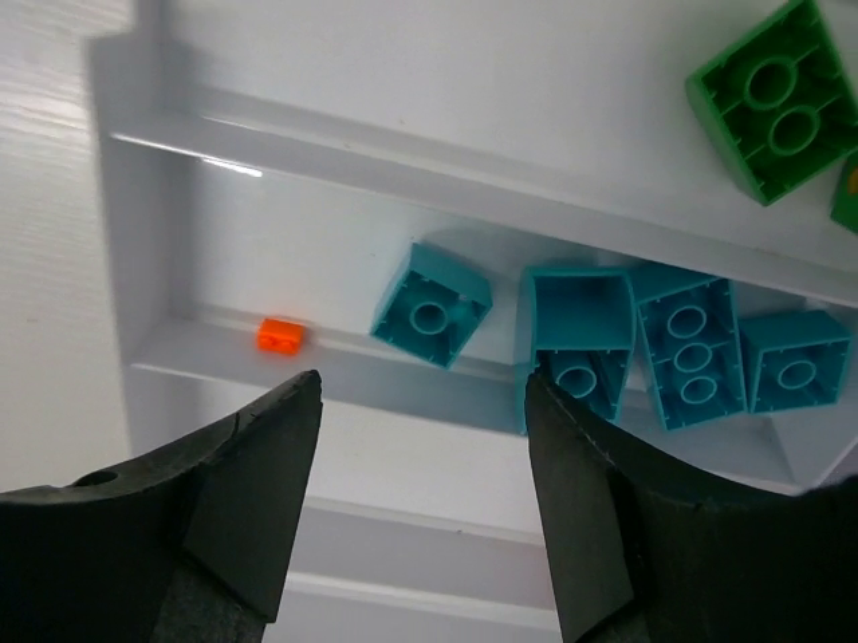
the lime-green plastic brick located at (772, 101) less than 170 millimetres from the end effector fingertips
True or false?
true

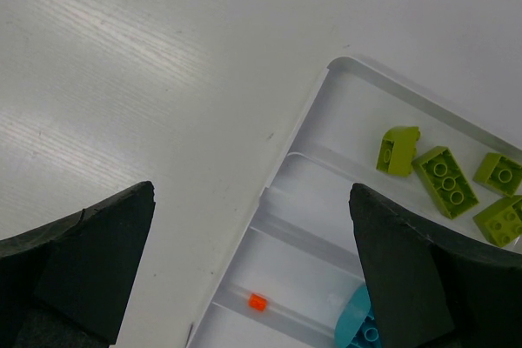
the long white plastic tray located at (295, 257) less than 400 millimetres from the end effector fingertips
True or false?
true

